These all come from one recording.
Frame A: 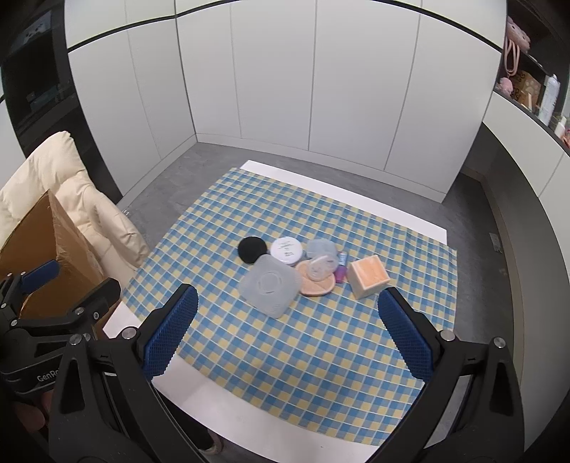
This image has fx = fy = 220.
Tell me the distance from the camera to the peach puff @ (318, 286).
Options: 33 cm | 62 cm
33 cm
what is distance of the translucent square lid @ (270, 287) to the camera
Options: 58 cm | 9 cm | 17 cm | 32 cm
32 cm
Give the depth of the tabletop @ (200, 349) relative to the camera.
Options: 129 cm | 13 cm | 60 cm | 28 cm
28 cm
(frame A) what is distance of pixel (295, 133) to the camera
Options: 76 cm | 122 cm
122 cm
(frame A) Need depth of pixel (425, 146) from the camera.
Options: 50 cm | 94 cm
94 cm
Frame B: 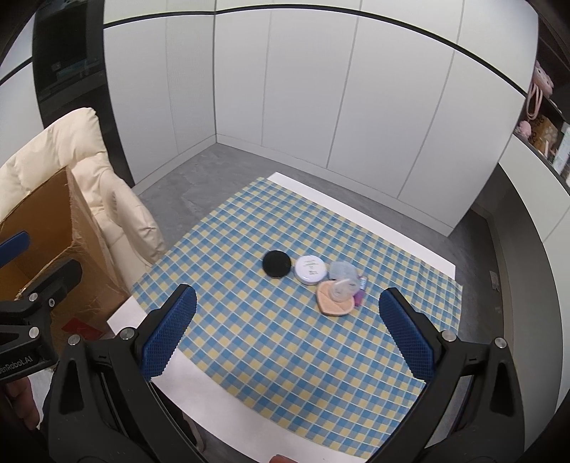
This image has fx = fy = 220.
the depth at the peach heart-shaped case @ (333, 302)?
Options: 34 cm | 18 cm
34 cm
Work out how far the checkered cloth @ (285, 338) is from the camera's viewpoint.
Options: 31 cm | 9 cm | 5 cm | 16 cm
31 cm
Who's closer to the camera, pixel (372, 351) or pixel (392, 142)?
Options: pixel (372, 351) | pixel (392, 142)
pixel (372, 351)
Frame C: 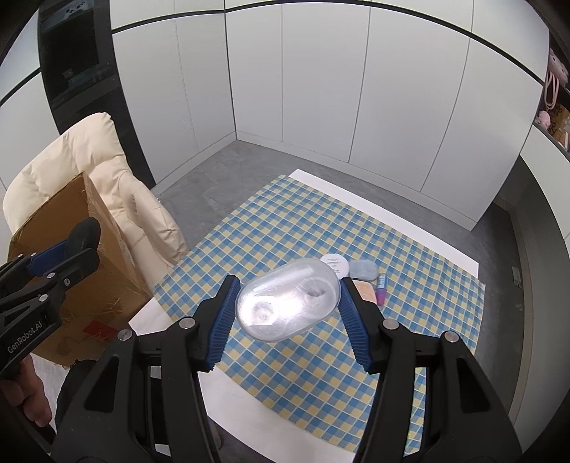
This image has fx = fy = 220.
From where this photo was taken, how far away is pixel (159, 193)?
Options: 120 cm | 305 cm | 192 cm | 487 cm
120 cm
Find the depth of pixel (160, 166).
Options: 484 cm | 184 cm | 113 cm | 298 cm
113 cm
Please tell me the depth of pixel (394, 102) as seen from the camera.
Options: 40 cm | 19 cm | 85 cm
85 cm
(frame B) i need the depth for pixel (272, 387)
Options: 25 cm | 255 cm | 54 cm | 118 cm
25 cm
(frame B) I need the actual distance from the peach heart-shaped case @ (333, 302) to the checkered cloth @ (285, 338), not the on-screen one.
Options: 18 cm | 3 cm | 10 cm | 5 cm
10 cm
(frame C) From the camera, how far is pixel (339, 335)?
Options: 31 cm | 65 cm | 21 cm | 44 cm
31 cm
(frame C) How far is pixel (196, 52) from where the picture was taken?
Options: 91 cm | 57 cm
91 cm
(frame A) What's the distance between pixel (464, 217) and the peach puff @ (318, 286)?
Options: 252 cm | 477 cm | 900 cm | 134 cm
134 cm
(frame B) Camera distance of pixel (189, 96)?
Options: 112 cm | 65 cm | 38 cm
112 cm
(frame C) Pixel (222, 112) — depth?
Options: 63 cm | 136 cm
136 cm
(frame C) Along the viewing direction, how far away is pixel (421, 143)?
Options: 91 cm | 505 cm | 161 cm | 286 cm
91 cm
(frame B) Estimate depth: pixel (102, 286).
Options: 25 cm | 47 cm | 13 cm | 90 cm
25 cm
